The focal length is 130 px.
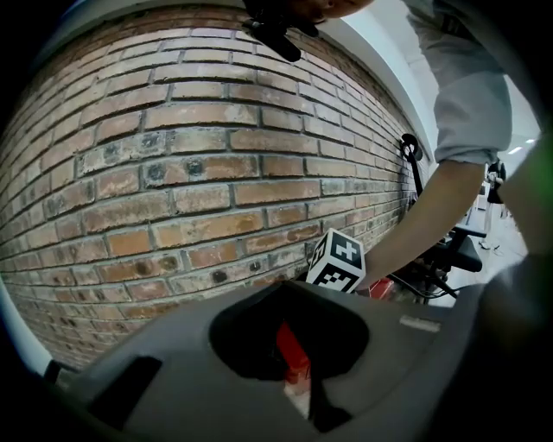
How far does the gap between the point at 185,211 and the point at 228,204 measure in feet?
0.287

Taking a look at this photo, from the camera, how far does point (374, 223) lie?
0.573 meters

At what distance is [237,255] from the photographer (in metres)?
0.288

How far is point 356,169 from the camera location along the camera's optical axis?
432mm

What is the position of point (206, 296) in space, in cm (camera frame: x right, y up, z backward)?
(-17.6, -18.8, -26.8)

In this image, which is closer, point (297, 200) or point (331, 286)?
point (331, 286)

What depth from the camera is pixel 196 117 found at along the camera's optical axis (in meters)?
0.193

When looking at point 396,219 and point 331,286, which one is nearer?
point 331,286

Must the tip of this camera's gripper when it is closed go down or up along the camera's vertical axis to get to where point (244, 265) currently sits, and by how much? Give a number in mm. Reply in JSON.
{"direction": "down", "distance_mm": 57}

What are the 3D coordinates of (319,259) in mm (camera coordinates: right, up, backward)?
(58, -57, -179)

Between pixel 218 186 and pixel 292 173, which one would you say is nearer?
pixel 218 186

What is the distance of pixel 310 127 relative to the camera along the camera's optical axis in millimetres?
311

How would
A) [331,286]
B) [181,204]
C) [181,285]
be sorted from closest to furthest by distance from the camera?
[331,286] < [181,204] < [181,285]

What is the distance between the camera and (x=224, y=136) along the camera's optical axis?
8.95 inches

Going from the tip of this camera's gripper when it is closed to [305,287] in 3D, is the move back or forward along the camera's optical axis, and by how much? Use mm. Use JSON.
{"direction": "back", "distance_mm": 20}

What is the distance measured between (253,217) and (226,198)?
72mm

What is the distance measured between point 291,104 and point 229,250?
1.311 feet

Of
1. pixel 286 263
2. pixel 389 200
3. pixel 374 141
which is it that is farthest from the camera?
pixel 389 200

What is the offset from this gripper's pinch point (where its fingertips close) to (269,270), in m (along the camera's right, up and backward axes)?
(-0.034, -0.083, -0.225)

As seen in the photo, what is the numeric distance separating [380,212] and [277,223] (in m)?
0.608

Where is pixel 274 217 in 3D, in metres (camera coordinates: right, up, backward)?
(-0.011, 0.006, -0.313)

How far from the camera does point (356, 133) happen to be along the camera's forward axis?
0.404m

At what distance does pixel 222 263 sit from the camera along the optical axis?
27.5 centimetres

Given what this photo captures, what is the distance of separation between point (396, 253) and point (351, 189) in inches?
13.10

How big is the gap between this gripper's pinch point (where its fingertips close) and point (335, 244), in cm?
10.1

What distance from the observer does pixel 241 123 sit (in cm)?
23.5

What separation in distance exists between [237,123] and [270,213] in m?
0.213
